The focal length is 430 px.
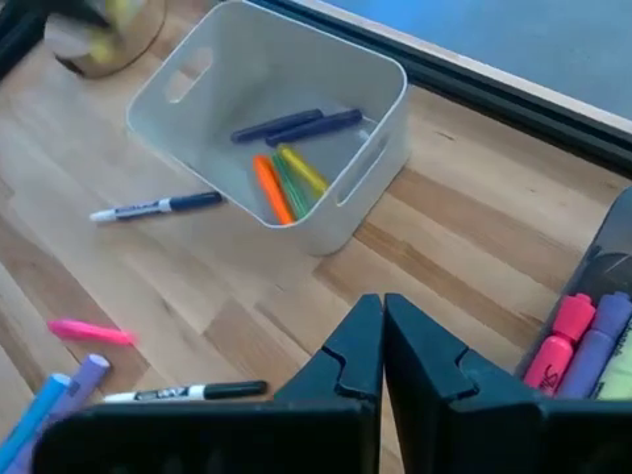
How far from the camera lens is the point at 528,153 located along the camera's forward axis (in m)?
0.309

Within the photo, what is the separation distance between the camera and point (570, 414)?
0.110ft

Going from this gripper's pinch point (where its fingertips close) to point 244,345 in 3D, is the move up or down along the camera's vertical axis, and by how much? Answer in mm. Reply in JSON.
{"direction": "down", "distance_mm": 64}

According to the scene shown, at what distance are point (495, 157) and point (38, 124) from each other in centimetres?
50.1

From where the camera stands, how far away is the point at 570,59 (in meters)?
1.258

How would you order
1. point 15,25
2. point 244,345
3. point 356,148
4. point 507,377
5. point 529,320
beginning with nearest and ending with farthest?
point 507,377, point 529,320, point 244,345, point 356,148, point 15,25

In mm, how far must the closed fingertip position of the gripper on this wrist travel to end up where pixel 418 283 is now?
202

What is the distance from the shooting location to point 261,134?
0.390 meters

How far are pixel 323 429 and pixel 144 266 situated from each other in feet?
1.258

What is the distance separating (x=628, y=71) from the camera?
3.880 ft

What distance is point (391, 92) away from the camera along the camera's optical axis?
0.304 meters

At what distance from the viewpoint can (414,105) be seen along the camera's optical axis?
0.356 metres

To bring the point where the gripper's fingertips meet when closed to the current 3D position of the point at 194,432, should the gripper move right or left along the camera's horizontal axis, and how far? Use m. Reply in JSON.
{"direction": "left", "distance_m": 0.028}

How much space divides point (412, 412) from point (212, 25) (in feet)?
1.198

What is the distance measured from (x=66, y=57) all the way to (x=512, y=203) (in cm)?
48.9

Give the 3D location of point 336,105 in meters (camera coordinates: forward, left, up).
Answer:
(0.372, -0.019, 0.114)

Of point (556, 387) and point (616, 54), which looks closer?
point (556, 387)

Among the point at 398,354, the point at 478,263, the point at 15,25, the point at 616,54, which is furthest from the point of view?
the point at 616,54

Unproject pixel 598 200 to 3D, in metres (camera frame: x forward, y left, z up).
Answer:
(0.281, -0.196, 0.025)

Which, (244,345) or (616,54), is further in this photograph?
(616,54)

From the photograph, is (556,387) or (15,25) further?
(15,25)

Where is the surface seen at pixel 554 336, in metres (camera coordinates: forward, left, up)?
(0.246, -0.144, -0.060)

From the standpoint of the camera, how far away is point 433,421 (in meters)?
0.062

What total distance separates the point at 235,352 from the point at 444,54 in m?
0.294

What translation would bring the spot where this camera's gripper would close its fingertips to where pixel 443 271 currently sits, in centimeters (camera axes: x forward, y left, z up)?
(19.1, -7.3, -0.6)

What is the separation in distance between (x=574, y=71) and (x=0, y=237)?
57.08 inches

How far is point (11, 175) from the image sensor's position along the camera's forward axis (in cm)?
49.3
